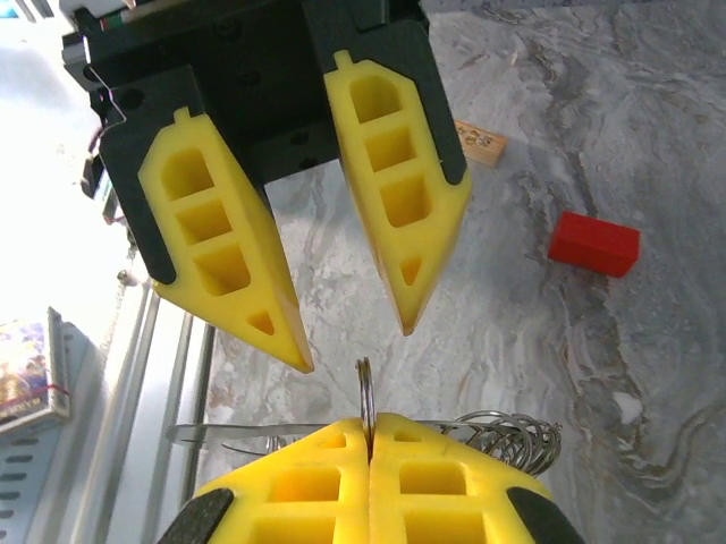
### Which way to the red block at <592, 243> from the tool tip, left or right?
right

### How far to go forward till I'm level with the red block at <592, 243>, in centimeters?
24.8 centimeters

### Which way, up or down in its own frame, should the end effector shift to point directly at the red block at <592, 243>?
down

